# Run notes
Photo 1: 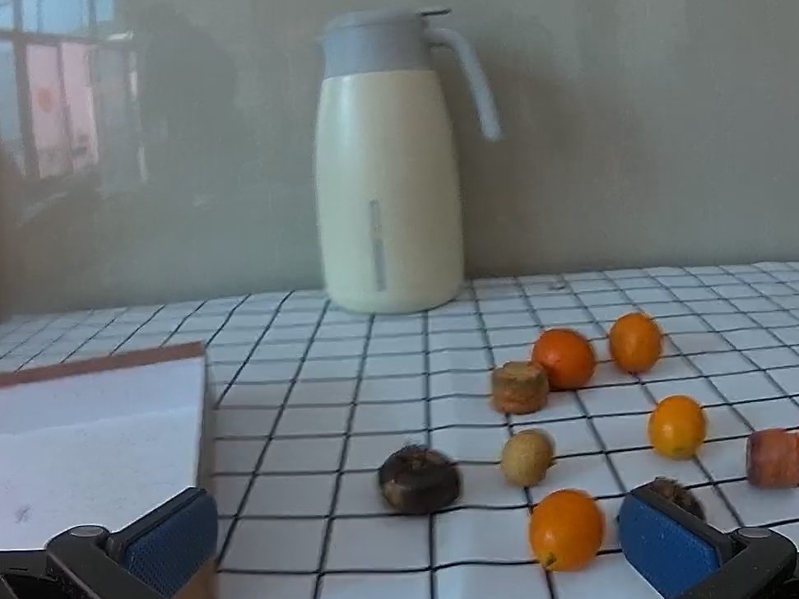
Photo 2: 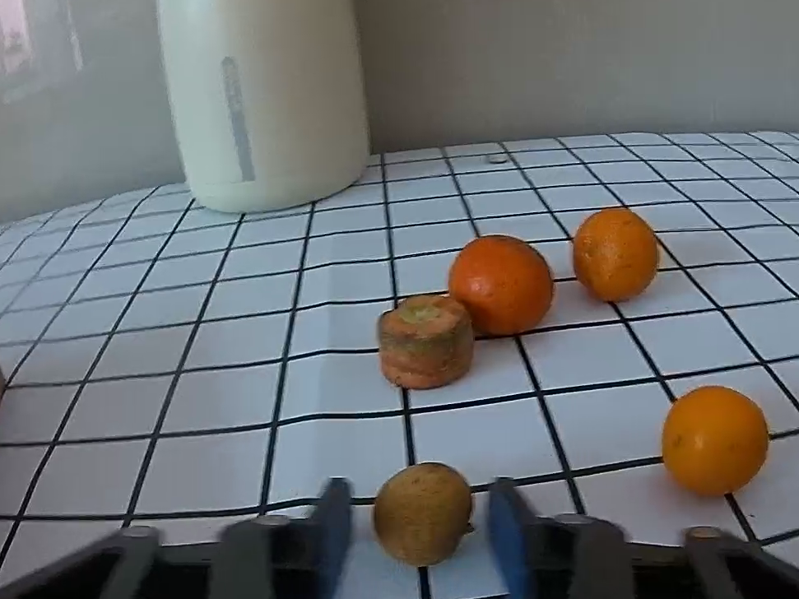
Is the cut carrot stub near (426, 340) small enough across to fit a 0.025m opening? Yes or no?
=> no
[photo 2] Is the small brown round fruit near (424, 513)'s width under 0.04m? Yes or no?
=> yes
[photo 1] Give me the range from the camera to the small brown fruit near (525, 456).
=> Close to 0.287m.
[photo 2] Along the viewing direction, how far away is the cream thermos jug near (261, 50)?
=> 0.327m, roughly.
